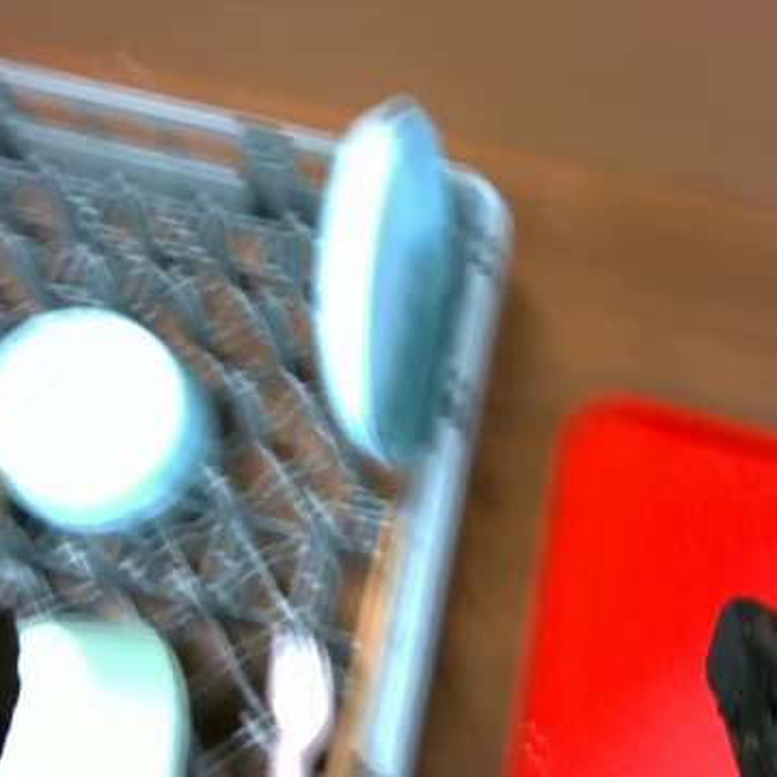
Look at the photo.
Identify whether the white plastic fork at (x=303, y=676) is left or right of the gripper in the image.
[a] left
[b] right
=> [a]
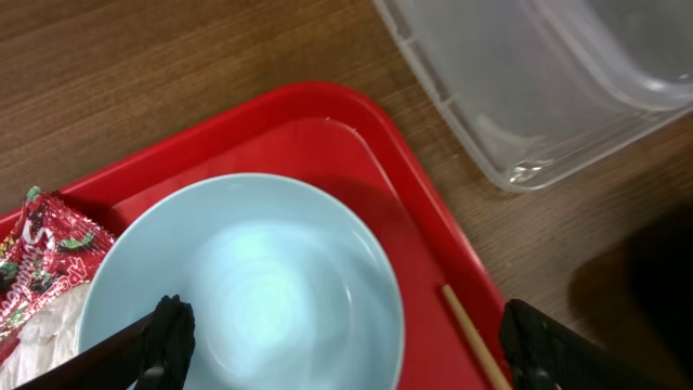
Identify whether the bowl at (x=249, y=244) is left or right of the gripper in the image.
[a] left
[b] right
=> [a]
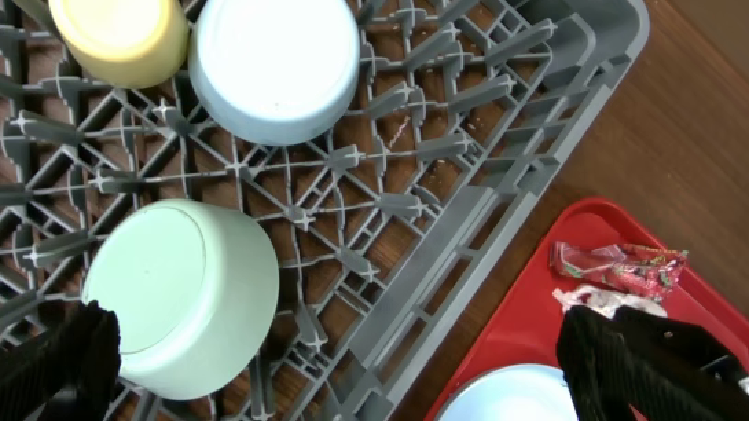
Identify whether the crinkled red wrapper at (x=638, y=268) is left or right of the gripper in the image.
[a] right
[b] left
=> [a]
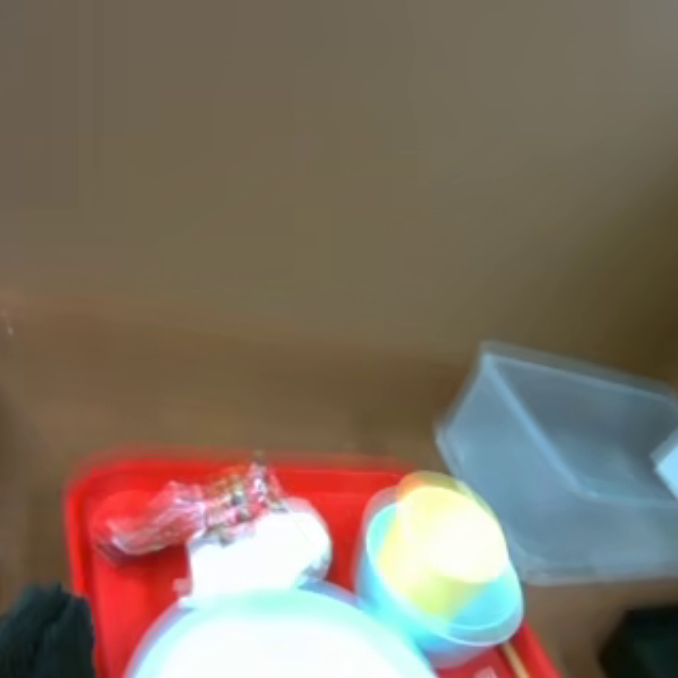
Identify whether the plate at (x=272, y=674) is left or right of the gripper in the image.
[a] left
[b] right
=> [a]
